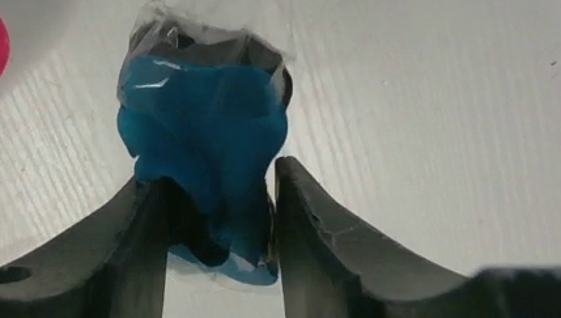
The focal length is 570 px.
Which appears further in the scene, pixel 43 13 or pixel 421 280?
pixel 43 13

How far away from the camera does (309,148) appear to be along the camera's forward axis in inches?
9.02

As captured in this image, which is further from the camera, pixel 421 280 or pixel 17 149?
pixel 17 149

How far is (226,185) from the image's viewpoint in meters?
0.125

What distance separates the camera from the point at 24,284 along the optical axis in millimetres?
67

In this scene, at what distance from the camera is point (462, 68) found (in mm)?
227

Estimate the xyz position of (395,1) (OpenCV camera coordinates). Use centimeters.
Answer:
(4.3, -6.0, 21.5)

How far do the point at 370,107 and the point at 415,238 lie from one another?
0.061m

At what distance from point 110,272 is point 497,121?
0.195m

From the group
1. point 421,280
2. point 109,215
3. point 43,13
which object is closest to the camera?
point 421,280

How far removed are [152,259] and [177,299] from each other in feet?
0.423

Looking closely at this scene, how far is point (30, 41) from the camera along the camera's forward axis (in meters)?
0.201

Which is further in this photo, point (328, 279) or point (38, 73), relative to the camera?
point (38, 73)

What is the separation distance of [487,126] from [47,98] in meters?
0.175

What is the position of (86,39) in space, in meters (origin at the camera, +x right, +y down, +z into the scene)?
(-0.073, -0.045, 0.204)

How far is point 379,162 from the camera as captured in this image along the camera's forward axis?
235 mm

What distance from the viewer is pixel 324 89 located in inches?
8.75

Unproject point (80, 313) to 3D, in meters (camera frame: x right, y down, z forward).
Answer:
(-0.023, 0.018, 0.065)

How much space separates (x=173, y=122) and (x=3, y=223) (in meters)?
0.141

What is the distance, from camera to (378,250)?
90mm

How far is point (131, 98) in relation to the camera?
11.9 cm

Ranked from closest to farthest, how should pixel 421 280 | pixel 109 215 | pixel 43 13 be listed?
1. pixel 421 280
2. pixel 109 215
3. pixel 43 13

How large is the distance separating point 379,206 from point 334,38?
73 millimetres
